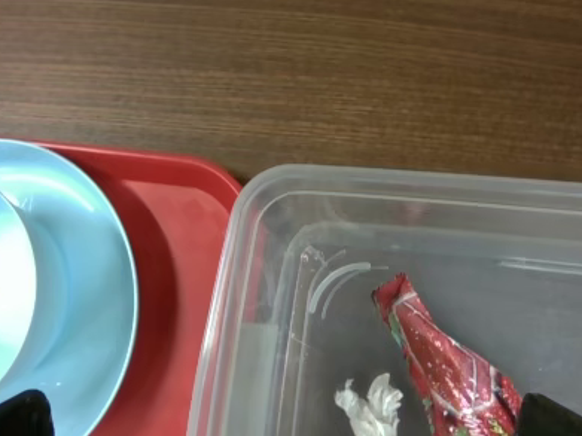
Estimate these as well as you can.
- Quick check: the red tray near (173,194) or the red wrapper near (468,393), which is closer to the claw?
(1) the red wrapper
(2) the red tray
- (1)
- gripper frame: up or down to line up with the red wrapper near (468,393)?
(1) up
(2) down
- (2)
